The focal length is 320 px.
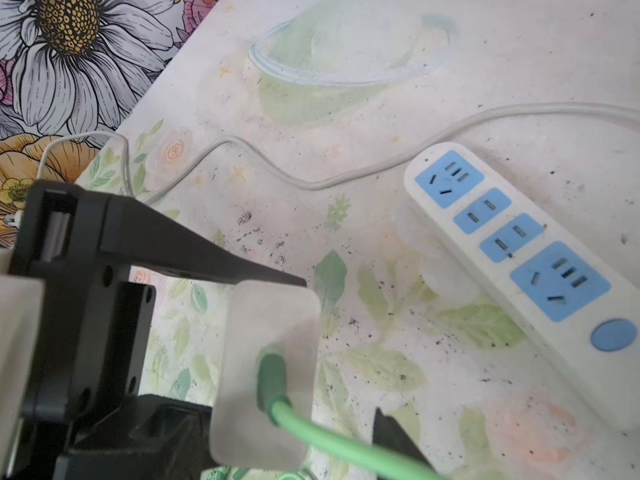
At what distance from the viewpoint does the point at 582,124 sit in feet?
0.849

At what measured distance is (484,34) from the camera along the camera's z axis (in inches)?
12.50

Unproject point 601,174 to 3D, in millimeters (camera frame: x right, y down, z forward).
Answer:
(192, -42, 243)

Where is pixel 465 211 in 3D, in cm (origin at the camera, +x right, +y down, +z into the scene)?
(10.1, -1.8, 23.8)

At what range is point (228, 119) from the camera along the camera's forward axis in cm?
41.9

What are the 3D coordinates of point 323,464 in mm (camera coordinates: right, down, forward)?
(1, 154, 232)

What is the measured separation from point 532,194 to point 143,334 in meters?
0.274

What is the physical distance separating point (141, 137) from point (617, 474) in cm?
60.3

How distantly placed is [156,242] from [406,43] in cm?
33.9

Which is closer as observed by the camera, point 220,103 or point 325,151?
point 325,151

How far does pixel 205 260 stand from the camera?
121 mm

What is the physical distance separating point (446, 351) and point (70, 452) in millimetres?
220

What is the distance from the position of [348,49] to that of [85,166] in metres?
0.511

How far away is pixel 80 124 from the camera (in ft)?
1.725

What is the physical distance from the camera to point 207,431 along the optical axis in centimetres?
10.9

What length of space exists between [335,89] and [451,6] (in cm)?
13.3

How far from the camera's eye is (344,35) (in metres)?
0.390

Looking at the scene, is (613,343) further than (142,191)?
No

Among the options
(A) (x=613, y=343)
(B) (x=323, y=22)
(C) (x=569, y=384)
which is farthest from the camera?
(B) (x=323, y=22)

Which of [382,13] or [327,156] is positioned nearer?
[327,156]

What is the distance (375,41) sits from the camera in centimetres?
36.7

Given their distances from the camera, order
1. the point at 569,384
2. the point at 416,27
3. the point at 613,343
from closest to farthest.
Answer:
the point at 613,343 < the point at 569,384 < the point at 416,27

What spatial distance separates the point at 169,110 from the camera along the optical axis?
48.4 centimetres
